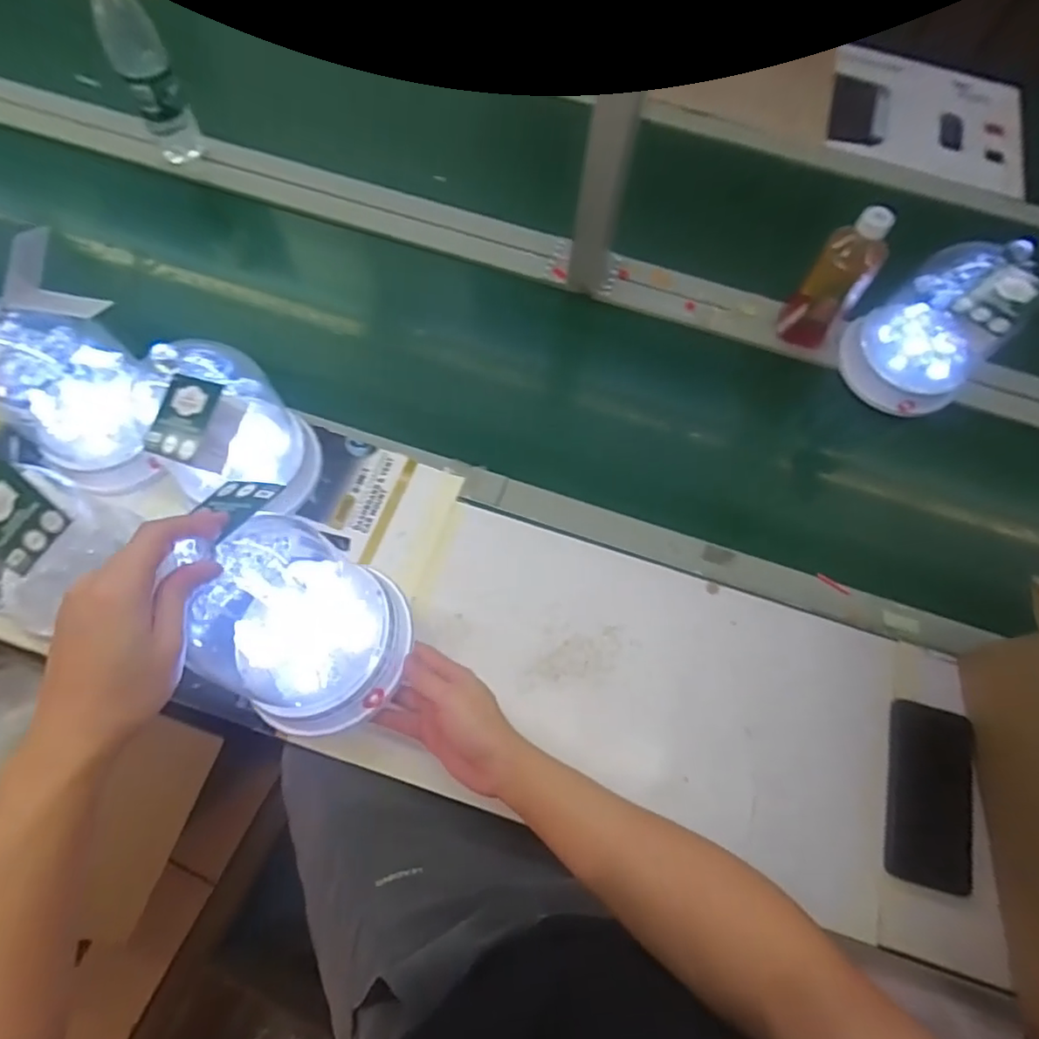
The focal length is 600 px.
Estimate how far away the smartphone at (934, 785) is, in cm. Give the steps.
Edges: (932, 706), (928, 889)
Physical size parallel to the image plane ≈ 17.9 cm
Size in pixels = √((932 − 928)² + (889 − 706)²) = 183 px
Depth = focal length × physical size ÷ size in pixels = 600 × 17.9 ÷ 183 = 58.7 cm
